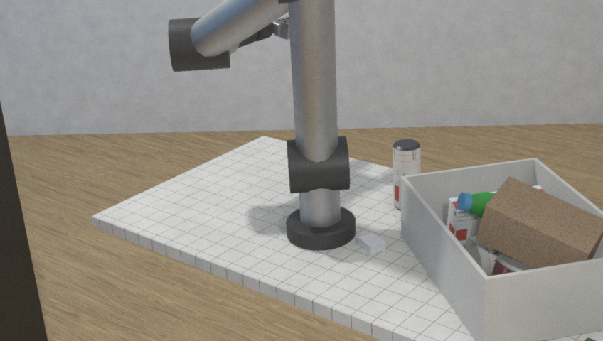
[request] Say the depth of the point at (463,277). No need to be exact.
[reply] around 133cm
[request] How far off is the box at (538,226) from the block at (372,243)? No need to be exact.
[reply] around 35cm
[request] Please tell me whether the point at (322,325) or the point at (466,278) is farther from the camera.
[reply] the point at (322,325)
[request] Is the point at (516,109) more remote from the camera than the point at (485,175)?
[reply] yes
